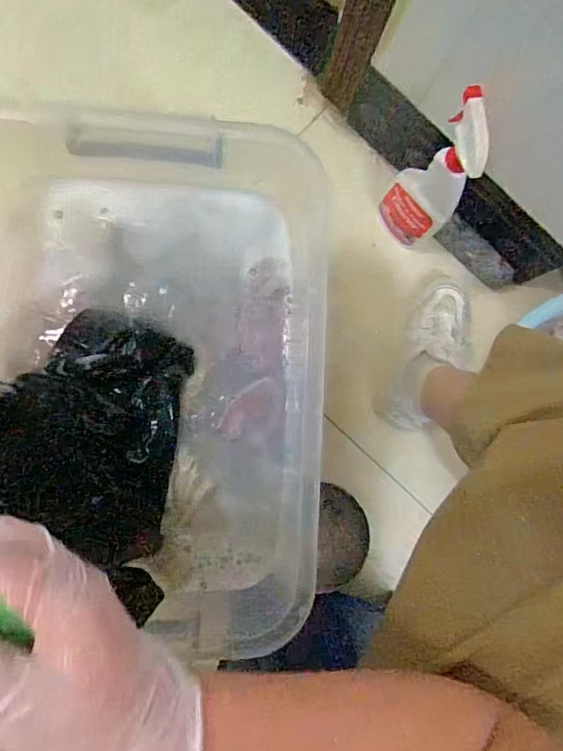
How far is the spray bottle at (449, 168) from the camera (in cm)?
63.4
